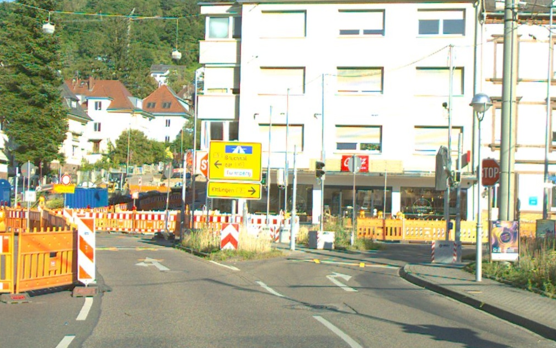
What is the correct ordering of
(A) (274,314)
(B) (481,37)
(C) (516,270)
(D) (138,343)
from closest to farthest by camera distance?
(D) (138,343), (A) (274,314), (C) (516,270), (B) (481,37)

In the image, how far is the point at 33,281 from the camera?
14.4 meters

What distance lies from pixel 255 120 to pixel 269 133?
1058 mm

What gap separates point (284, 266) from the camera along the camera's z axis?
2314 cm

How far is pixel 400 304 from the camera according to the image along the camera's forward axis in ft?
47.4

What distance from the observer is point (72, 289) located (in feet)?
51.2

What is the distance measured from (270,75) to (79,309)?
36969 millimetres

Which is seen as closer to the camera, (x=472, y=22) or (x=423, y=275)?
(x=423, y=275)

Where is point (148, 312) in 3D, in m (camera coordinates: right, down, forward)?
(-1.86, 1.89, 12.72)

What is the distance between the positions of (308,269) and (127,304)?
8936mm

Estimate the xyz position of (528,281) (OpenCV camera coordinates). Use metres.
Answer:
(4.75, 1.94, 17.02)

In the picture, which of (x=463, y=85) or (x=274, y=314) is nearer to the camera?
(x=274, y=314)

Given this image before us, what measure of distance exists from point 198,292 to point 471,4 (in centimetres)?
3511

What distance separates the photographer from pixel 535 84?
155ft

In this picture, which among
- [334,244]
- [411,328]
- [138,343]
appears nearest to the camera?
[138,343]

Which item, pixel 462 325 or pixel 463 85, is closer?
pixel 462 325

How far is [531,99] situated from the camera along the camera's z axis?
47246 millimetres

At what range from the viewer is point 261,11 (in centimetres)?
4926

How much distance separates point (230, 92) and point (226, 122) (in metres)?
1.66

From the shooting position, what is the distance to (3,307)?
1320 centimetres

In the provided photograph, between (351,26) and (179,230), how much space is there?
17.5 m

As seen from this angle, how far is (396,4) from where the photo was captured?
48.0 metres

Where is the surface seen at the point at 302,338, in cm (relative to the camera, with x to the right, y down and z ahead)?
(29, 182, 1033)
